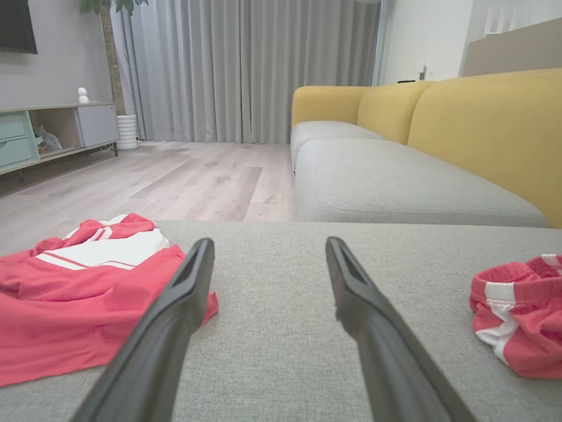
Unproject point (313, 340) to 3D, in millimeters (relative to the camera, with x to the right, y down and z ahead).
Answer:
(27, 108, 234)

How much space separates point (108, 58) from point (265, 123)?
70.81 inches

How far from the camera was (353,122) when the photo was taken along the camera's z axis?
2.757 meters

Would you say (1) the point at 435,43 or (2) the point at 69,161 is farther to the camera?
(2) the point at 69,161

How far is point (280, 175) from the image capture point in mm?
2214

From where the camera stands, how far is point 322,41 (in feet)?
10.973

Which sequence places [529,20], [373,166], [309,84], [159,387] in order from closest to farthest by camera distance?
[159,387] < [373,166] < [529,20] < [309,84]

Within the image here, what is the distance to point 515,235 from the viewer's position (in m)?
0.445

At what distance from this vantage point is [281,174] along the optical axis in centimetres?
224.8

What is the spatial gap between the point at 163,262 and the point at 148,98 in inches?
154.60

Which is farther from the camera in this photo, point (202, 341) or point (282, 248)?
point (282, 248)

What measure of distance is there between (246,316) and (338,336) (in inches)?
3.28

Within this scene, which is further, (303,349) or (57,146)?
(57,146)

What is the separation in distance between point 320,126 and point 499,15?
115.0 cm

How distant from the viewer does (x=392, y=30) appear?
2.839 m

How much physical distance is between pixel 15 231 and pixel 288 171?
5.713 ft

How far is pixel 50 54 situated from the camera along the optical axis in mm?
2266

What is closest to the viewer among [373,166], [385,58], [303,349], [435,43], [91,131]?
[303,349]

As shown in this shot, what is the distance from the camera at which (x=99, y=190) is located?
5.804 ft

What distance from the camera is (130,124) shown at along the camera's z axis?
2.982m

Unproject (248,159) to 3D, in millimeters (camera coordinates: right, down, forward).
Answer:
(-309, -484, 2723)

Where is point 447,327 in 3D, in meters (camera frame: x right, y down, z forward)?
(0.146, 0.102, 0.249)

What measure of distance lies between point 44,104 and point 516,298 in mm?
2797
